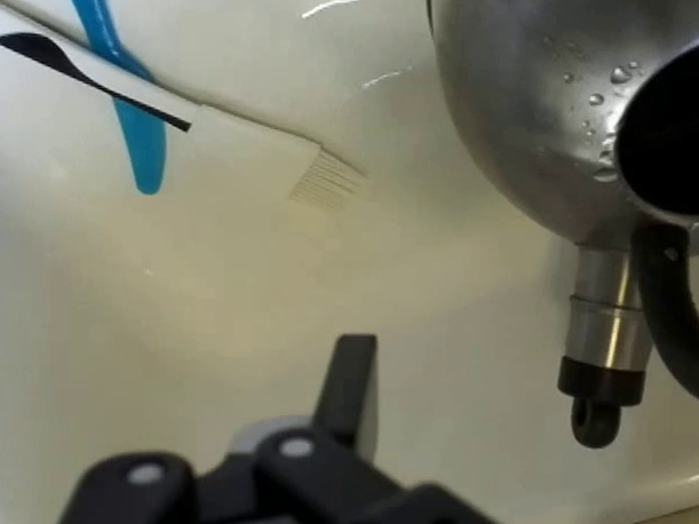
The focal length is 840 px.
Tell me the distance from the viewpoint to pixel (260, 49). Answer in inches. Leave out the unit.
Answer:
15.4
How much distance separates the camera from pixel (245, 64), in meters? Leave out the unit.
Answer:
0.397
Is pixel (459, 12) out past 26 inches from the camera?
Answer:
no
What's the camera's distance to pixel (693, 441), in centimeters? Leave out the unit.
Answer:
37.3
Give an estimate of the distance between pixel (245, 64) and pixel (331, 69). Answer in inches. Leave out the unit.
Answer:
1.5
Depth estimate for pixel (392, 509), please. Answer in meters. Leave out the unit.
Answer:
0.094
